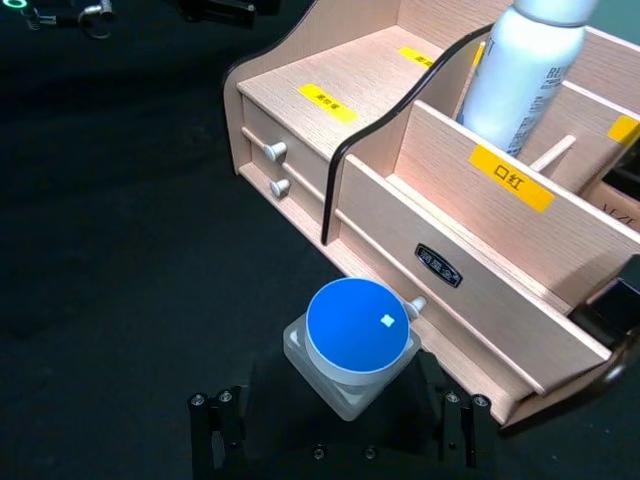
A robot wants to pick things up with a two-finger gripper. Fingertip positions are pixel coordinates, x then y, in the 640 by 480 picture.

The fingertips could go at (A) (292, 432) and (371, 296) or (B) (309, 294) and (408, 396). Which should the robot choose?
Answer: B

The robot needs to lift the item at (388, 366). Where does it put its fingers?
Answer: [[288, 303], [417, 391]]

